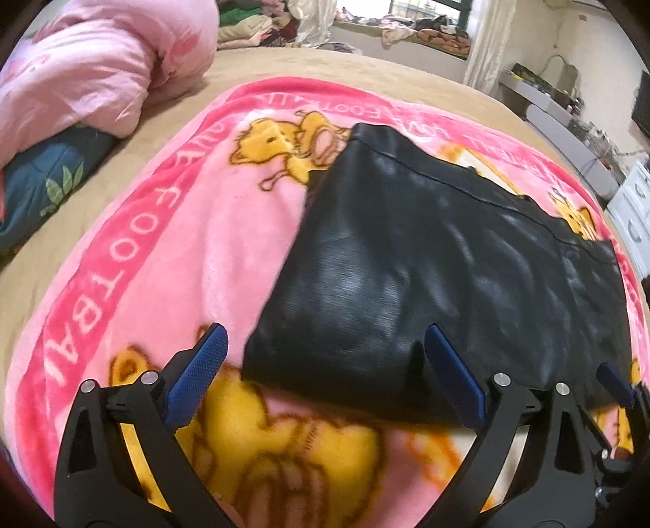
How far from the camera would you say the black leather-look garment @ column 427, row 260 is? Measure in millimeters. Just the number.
160

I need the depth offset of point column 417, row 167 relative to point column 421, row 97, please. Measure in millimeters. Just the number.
-401

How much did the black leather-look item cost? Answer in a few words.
Can't tell from the photo

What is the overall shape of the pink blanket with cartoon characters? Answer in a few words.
Round, like a circle

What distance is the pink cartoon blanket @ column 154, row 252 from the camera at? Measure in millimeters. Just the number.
193

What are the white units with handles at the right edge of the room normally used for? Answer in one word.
Storage

